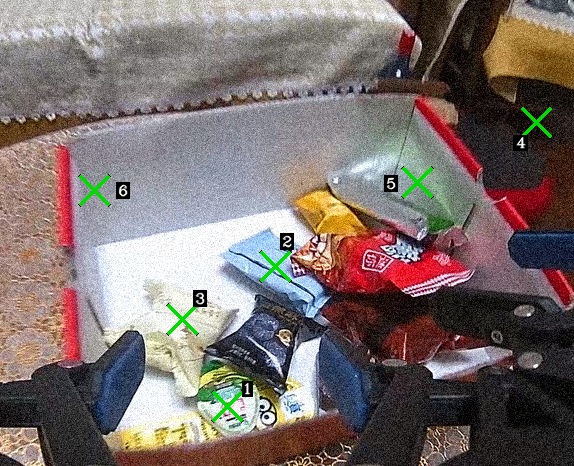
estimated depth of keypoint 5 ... 39 cm.
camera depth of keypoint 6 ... 32 cm.
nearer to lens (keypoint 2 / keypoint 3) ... Keypoint 3.
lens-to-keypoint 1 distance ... 27 cm.
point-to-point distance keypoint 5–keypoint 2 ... 15 cm.
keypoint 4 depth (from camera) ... 148 cm.
